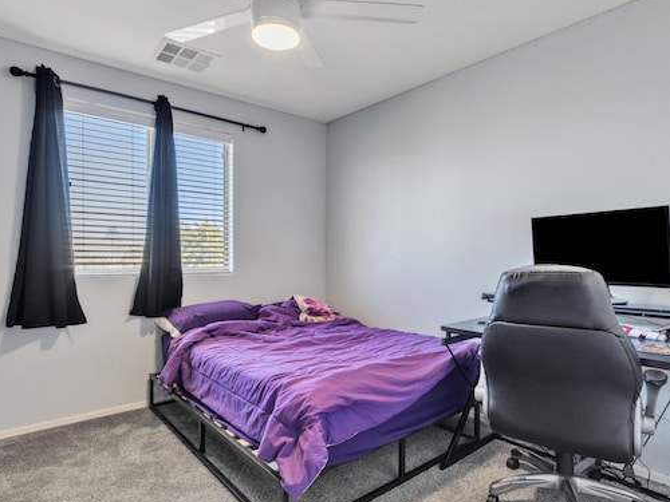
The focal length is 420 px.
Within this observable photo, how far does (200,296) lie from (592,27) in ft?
11.2

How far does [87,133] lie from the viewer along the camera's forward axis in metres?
3.22

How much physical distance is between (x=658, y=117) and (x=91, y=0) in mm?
3157

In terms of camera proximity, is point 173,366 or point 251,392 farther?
point 173,366

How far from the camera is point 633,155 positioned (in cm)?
229

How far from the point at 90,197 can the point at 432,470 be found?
2.97 meters

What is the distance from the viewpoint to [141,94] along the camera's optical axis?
11.2ft

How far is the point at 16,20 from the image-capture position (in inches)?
105

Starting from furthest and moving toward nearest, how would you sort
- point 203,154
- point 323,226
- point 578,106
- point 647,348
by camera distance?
point 323,226 > point 203,154 > point 578,106 > point 647,348

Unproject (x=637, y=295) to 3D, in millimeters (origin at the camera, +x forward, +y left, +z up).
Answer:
(2243, -1668, -244)

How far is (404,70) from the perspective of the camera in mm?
3221

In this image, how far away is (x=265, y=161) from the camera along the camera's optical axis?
13.4ft

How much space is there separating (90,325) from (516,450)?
9.73 ft

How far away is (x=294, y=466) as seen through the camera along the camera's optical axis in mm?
1679

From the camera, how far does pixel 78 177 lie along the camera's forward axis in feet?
10.4

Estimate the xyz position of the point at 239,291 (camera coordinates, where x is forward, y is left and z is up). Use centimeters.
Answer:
(389, 86, -37)

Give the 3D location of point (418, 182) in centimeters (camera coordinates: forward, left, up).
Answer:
(352, -70, 57)

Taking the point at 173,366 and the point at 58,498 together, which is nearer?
the point at 58,498

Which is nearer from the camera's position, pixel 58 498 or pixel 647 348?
pixel 647 348

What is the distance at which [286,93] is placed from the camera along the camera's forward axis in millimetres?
3712

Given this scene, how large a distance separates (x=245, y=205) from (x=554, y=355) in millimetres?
2995

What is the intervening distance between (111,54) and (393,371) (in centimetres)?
288

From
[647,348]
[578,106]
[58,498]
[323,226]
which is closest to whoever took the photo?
[647,348]
